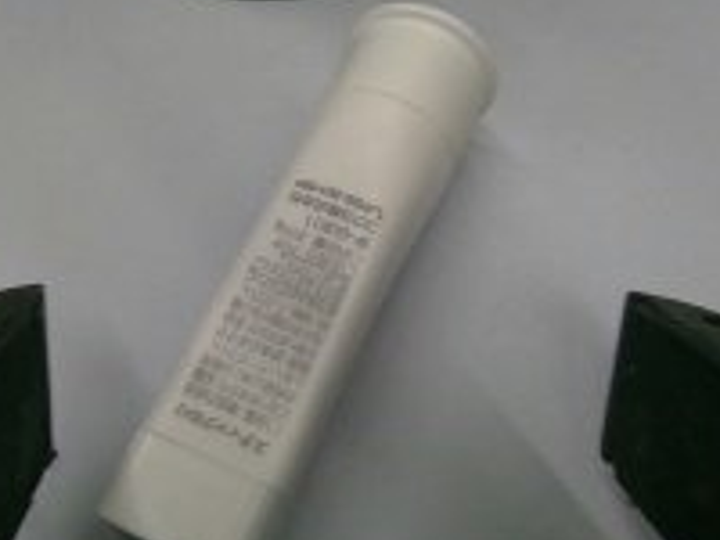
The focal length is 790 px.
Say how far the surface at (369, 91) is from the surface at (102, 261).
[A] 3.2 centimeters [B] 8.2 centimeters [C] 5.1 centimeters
C
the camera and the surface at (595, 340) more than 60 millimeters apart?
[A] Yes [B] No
A
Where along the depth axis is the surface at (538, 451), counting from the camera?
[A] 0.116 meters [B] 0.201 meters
A
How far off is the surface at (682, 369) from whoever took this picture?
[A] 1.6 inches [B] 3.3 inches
B
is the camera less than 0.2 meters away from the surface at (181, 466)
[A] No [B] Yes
B
